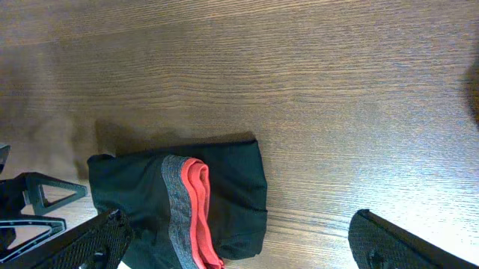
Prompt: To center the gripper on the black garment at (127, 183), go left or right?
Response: left

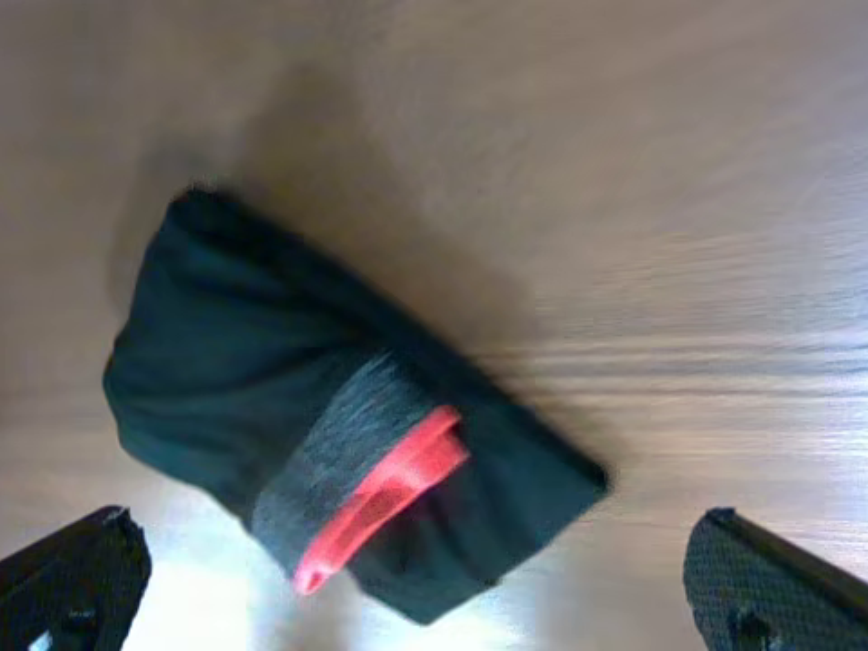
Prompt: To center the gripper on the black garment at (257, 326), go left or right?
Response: left

